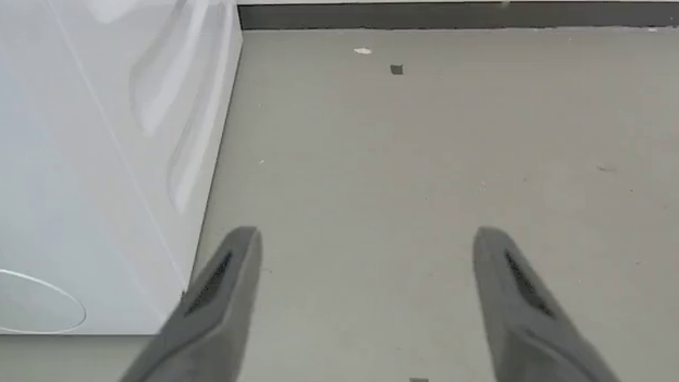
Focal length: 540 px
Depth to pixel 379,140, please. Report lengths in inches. Its depth is about 26.0 in.
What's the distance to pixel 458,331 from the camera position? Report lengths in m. The camera is 0.491 m from pixel 458,331.
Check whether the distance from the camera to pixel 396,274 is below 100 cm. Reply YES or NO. YES
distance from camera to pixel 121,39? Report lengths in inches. Maybe 14.8 in.
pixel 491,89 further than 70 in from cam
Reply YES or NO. NO
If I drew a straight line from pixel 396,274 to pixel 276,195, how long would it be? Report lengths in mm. ~167 mm
